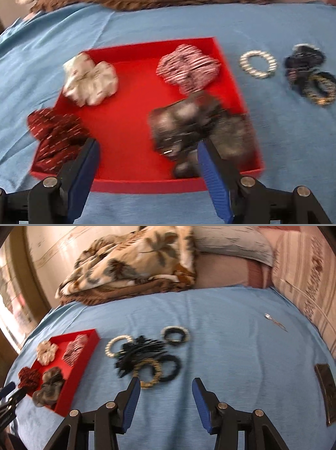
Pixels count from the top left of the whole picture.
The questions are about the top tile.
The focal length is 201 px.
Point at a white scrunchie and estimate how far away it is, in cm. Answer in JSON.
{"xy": [90, 80], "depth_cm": 27.7}
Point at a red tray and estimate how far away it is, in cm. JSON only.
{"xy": [132, 119], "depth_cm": 25.6}
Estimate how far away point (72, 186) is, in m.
0.08
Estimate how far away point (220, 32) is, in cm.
39.1
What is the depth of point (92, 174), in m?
0.10
